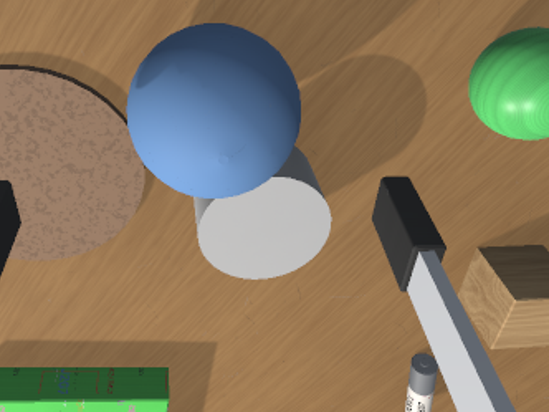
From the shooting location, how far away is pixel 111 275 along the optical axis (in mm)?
249

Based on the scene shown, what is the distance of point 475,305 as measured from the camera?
28.5cm

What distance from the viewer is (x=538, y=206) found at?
0.270 meters

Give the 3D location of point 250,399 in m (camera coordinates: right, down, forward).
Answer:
(-0.016, 0.114, 0.330)

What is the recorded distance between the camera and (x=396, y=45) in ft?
0.665

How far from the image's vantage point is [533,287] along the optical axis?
0.861 feet

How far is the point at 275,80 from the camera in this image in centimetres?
15.4

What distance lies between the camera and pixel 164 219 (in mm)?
234

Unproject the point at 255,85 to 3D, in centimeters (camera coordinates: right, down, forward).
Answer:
(-0.6, -3.4, 14.9)

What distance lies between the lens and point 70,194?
0.694ft

